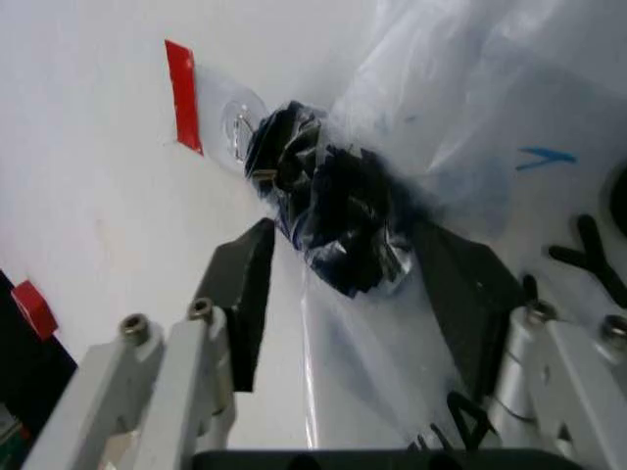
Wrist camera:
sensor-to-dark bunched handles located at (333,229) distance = 13.3 centimeters
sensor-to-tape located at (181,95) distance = 20.2 centimeters
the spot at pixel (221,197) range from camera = 21.8 centimeters
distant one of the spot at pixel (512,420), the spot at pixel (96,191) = The spot at pixel (96,191)
